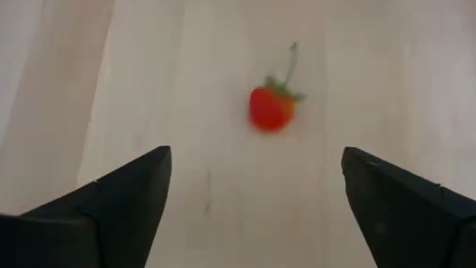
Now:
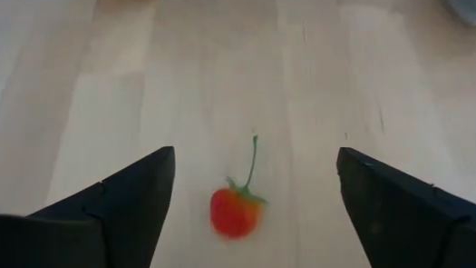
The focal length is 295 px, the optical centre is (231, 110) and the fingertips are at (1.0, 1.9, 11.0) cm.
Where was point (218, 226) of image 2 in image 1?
[254, 120]
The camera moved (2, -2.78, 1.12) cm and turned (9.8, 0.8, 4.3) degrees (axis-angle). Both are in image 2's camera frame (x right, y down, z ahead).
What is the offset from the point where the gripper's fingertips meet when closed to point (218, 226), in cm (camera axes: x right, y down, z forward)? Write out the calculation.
Match in image 1: (254, 120)
Lens distortion: small
With the camera's turn undone = (254, 120) rotated by (-9.8, -0.8, -4.3) degrees = (253, 170)
Parallax in y = 170 − 226 = -56 px
Pixels from centre = 170 − 110 = 60 px
Depth = (focal length × move down − pixels from centre × move ahead) / parallax = (295 × (-2.78) − 60 × 1.12) / (-56) = (-820.1 − 67.2) / (-56) = -887.3 / (-56) = 15.8 cm
Right of the camera = (x − centre x) × depth / focal length = (218 − 231) × 15.8 / 295 = -0.7 cm
Down from the camera = (y − centre y) × depth / focal length = (226 − 110) × 15.8 / 295 = 6.2 cm
From the fingertips = (right, down, depth) − fingertips = (-0.7, 6.2, 15.8) − (1.0, 1.9, 11.0) = (-1.7, 4.3, 4.8) cm
Between the fingers? no
